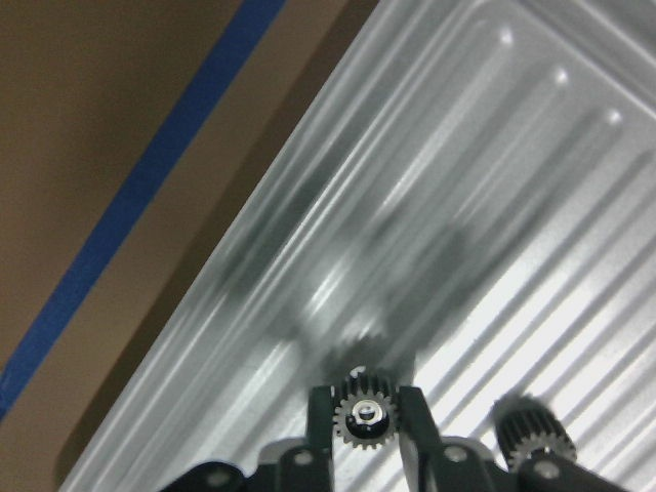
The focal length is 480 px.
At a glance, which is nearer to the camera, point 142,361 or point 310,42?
point 310,42

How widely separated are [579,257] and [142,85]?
140mm

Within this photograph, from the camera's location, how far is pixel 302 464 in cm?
11.0

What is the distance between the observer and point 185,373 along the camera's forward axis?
0.158 meters

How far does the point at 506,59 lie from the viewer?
0.431ft

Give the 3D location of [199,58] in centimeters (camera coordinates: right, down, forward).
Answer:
(-3.8, -5.4, 13.8)

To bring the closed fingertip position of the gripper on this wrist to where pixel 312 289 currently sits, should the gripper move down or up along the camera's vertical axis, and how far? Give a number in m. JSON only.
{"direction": "up", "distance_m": 0.044}

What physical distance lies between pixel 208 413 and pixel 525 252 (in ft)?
0.380

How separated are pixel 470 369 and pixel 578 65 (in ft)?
0.312

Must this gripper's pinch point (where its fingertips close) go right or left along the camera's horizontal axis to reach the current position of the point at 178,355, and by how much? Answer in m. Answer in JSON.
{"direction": "left", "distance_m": 0.061}

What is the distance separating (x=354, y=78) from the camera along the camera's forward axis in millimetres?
130

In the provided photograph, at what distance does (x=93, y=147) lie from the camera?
146 millimetres

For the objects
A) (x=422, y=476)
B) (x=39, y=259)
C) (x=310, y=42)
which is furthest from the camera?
(x=39, y=259)

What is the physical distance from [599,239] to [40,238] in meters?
0.174

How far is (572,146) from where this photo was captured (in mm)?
136

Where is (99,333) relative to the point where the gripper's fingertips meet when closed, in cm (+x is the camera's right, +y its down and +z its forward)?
(-9.0, -2.8, 0.1)

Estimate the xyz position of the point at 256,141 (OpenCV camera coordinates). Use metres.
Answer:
(-0.022, -0.031, 0.143)

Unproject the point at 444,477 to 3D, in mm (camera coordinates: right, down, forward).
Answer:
(25, 50, 103)

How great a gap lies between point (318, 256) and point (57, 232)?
85 millimetres

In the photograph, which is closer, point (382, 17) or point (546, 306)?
point (382, 17)

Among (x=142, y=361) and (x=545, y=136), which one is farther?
(x=142, y=361)

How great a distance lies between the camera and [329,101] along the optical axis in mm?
132

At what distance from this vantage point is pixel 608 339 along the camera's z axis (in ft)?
0.487

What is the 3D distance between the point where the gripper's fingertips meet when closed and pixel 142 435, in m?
0.077

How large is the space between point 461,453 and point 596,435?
0.076m

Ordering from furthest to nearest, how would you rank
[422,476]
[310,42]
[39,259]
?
[39,259], [310,42], [422,476]

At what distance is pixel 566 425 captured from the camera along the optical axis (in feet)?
0.512
